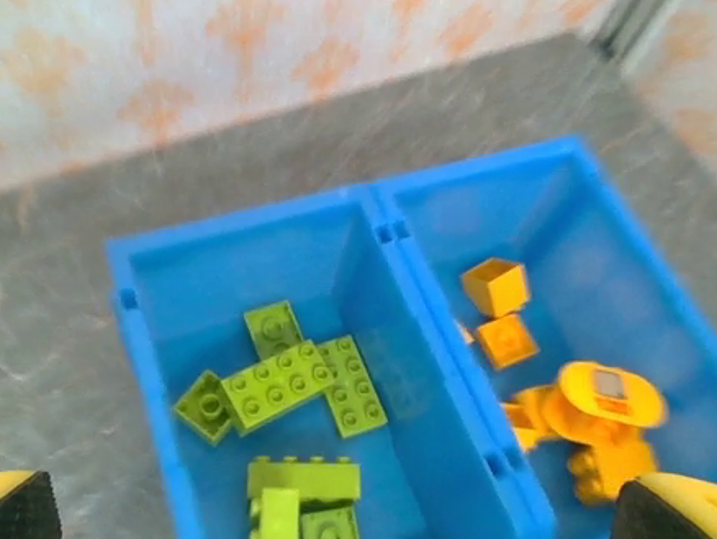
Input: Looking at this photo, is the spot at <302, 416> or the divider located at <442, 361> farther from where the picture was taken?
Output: spot at <302, 416>
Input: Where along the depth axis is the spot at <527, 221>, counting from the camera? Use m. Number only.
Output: 0.477
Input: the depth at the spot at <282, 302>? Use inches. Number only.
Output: 16.9
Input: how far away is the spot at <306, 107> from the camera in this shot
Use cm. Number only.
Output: 55.5
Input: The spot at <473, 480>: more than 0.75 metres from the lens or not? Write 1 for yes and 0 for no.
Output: 0
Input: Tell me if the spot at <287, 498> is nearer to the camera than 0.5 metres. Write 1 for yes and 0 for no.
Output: 1
